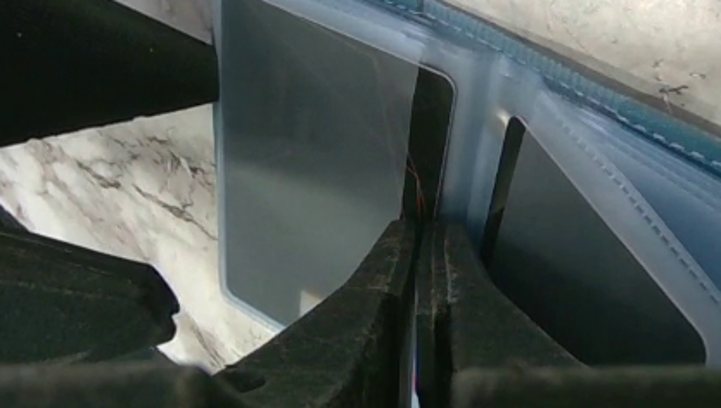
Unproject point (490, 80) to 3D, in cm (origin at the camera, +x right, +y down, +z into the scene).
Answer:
(2.2, -2.1, 12.3)

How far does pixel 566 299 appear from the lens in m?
0.124

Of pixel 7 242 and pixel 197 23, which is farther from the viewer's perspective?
pixel 197 23

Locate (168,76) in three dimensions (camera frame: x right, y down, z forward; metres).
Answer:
(-0.041, -0.028, 0.167)

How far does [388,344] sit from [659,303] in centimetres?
4.6

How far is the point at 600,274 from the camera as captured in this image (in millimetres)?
117

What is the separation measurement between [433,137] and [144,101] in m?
0.072

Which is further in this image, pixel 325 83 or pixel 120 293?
pixel 325 83

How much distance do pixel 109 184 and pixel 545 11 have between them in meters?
0.197

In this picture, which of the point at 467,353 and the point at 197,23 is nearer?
the point at 467,353

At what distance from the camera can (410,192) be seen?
0.475 feet

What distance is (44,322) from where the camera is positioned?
0.122 metres

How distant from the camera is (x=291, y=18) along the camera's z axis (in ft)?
0.481

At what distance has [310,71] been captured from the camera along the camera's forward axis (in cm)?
15.0

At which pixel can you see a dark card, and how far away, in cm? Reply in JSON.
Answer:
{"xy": [312, 158], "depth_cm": 16.0}

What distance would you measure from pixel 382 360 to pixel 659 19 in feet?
0.205

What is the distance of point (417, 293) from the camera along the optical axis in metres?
0.124

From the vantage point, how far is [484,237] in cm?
13.4
